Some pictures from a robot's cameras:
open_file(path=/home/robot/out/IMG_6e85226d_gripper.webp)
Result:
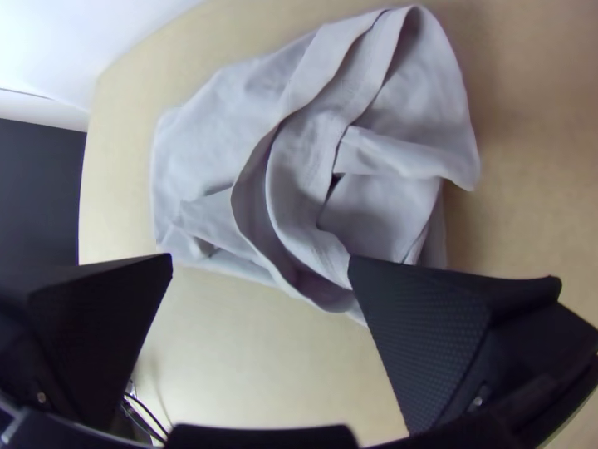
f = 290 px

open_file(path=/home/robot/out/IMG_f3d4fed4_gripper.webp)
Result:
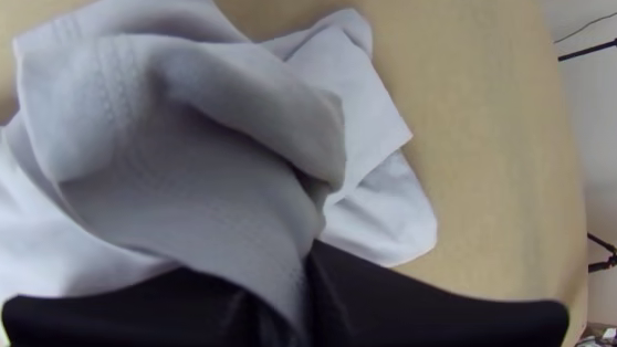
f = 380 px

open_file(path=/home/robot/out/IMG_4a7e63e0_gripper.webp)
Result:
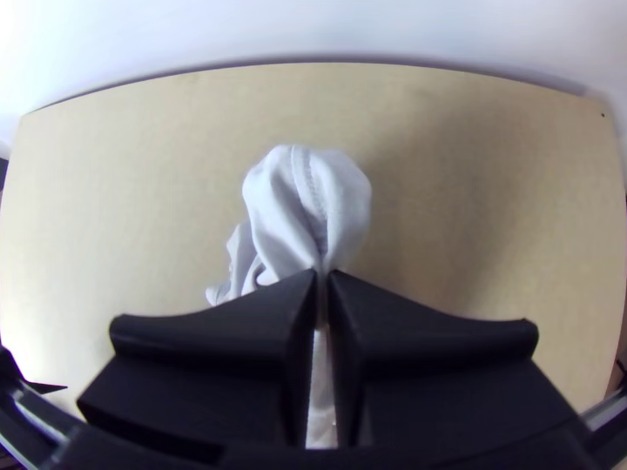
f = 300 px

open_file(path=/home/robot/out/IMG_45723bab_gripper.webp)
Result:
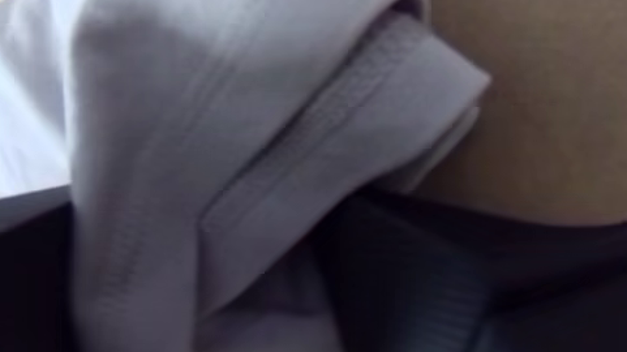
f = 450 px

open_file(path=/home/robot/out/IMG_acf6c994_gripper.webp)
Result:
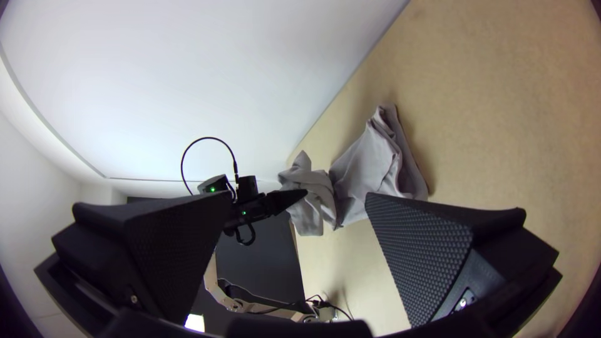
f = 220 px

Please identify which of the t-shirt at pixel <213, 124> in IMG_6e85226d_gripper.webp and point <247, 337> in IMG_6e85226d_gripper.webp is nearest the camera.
the t-shirt at pixel <213, 124> in IMG_6e85226d_gripper.webp
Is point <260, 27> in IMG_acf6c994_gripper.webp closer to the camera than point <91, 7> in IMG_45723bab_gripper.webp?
no
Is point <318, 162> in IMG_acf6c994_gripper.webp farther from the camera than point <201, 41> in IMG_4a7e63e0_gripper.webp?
yes
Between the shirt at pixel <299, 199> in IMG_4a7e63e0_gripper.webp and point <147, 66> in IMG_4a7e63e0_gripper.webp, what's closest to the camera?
the shirt at pixel <299, 199> in IMG_4a7e63e0_gripper.webp
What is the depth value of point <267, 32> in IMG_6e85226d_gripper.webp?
244 millimeters
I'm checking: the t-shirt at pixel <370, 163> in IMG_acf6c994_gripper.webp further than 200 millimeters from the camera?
yes
